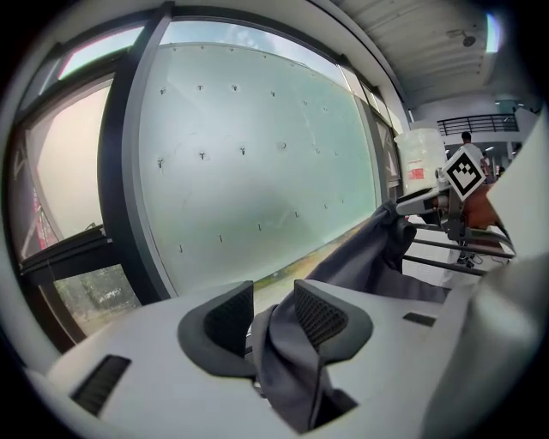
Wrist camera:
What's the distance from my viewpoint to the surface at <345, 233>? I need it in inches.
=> Roughly 31.7 in
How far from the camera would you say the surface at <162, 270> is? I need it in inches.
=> Roughly 13.3 in
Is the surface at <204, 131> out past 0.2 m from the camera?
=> Yes
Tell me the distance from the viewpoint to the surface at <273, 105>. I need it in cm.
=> Roughly 48.3 cm
